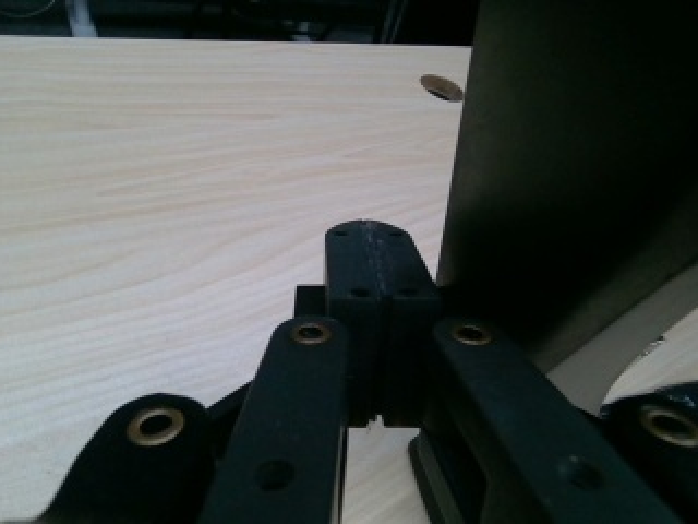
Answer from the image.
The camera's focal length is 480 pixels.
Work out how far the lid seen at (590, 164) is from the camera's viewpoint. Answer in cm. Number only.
6.8
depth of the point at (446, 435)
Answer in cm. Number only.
7.7
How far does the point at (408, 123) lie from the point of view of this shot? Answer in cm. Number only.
42.6
